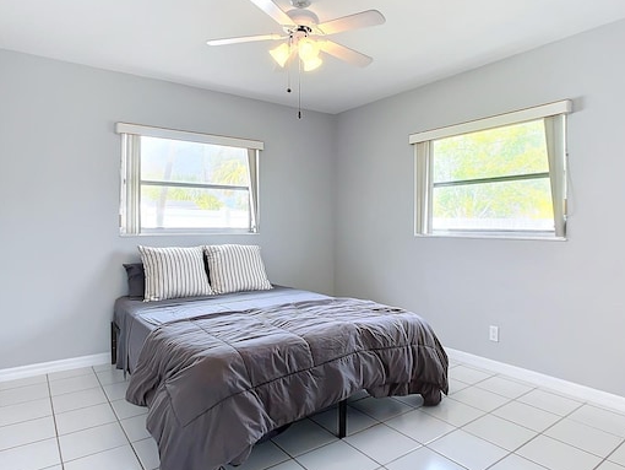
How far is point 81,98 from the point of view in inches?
133

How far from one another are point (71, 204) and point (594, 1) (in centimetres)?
395

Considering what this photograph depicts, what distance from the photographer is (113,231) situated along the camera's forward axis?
355 cm

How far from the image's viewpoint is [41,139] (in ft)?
10.6

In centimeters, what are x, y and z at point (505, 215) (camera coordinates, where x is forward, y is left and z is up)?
(335, -157, 16)

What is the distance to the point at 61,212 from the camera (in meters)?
3.32

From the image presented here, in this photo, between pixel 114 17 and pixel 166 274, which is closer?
pixel 114 17

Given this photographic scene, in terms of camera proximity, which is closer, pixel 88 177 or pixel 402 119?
pixel 88 177

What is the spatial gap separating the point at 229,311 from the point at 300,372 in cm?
88

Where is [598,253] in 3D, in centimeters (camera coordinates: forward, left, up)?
(280, -193, -12)

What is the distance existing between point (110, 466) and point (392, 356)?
1.58 m

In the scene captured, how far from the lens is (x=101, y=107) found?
3459mm

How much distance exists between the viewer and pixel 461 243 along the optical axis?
3620 mm

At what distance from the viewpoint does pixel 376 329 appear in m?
2.50

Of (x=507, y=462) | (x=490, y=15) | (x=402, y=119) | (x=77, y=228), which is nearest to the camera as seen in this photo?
(x=507, y=462)

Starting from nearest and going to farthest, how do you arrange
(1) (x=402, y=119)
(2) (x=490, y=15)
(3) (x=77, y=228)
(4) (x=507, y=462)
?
(4) (x=507, y=462), (2) (x=490, y=15), (3) (x=77, y=228), (1) (x=402, y=119)

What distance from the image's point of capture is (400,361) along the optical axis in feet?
8.25

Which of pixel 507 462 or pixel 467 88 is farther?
pixel 467 88

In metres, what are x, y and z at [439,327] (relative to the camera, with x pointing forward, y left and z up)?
(3.83, -1.17, -0.84)

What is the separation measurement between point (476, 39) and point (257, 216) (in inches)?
101

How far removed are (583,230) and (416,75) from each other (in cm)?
185

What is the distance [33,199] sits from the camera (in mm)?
3205

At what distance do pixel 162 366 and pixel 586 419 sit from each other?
254 centimetres
